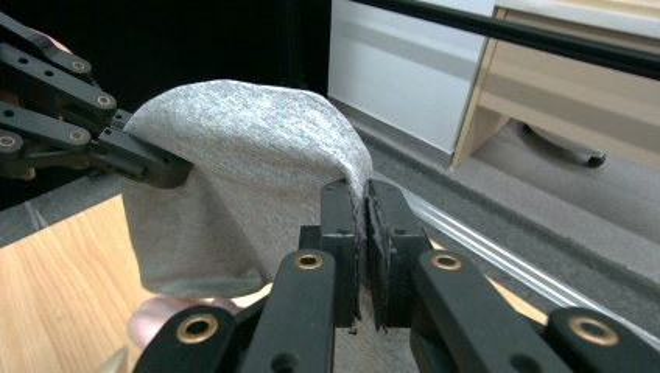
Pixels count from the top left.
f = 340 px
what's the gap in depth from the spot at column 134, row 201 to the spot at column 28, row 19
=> 70.9 centimeters
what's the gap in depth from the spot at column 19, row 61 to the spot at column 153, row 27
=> 98.0 centimeters
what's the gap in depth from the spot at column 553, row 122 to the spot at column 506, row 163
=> 37.6 centimeters
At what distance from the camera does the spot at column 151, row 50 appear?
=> 116.7 centimeters
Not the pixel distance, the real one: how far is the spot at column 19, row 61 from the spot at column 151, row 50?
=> 119.7 centimeters
